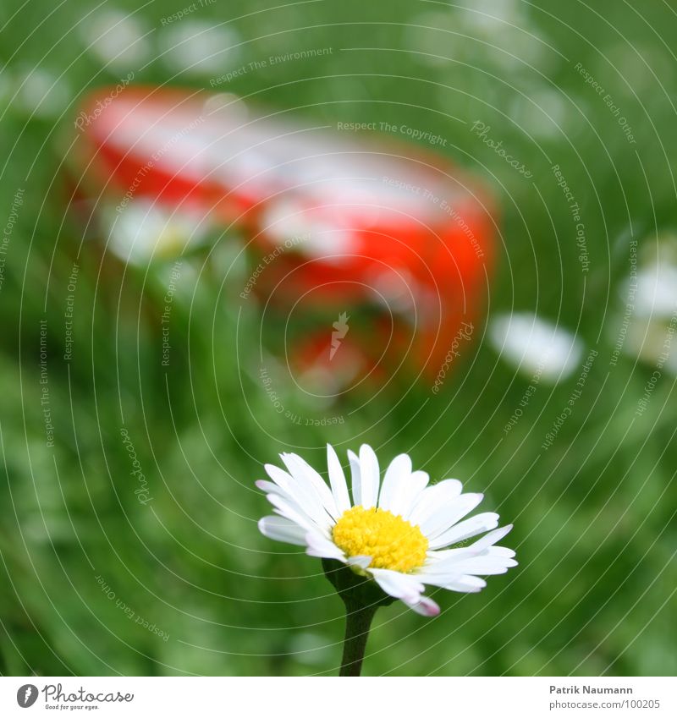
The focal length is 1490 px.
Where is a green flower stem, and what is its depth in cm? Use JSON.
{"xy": [355, 611], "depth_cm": 12.8}
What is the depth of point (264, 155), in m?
0.353
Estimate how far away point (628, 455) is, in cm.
30.6
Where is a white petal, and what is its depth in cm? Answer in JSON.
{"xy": [338, 481], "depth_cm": 13.7}
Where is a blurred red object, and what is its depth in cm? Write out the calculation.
Pixel: (305, 211)
Opposite edges: (82, 106), (485, 292)
Apparent size = √((485 - 82)² + (292 - 106)²) = 444 px
Real size ≈ 9.9 cm
Depth = focal length · real size / apparent size = 1490 · 9.9 / 444 = 33.2 cm
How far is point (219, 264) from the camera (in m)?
0.305
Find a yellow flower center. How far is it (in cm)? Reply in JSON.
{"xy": [381, 539], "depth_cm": 13.2}
